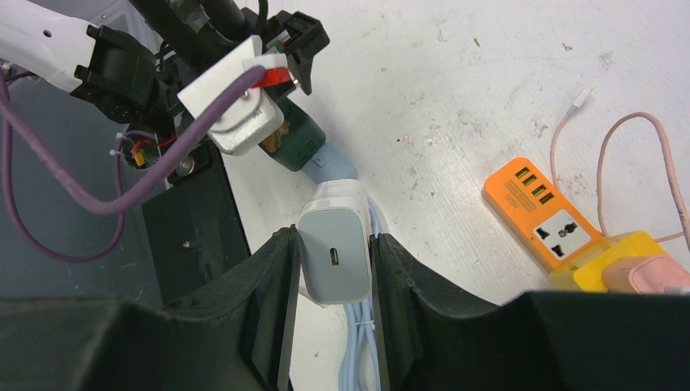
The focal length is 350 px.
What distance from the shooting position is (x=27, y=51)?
32.9cm

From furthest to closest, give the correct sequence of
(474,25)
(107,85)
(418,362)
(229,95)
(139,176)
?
(139,176) → (474,25) → (107,85) → (229,95) → (418,362)

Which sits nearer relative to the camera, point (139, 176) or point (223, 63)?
point (223, 63)

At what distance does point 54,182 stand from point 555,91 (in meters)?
0.712

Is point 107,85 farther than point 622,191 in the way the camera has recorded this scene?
Yes

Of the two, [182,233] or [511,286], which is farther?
[182,233]

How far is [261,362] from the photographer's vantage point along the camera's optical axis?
83mm

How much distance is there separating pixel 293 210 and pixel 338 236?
0.962 ft

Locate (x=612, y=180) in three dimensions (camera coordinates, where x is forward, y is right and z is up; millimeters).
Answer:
(333, 257, 14)

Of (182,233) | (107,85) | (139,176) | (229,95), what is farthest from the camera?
(139,176)

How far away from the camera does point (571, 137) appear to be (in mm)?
352

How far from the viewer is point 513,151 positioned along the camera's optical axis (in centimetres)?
36.5

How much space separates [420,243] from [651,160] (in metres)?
0.228

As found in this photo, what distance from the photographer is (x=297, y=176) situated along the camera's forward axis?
43.2cm

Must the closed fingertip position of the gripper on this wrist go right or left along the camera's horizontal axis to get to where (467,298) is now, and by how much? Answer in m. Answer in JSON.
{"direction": "right", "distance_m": 0.031}

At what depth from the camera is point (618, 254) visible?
0.242 metres

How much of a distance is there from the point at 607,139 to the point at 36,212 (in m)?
0.779

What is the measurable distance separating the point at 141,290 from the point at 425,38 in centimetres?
48.1

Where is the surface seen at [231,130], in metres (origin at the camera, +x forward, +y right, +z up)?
(0.199, -0.063, 0.036)

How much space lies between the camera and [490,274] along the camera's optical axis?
34.5 cm

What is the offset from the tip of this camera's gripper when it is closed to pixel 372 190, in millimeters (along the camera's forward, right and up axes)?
(251, 37, 24)

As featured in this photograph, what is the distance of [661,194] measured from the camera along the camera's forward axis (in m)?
0.319

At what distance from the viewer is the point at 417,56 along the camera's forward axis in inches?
16.60

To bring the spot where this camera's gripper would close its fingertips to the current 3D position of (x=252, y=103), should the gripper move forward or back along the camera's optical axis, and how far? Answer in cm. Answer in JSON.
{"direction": "forward", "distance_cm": 4.6}

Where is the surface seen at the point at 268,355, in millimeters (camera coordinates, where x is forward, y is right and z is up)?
(90, -19, -41)

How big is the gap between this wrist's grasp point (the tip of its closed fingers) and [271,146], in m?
0.221

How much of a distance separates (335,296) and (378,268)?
0.091ft
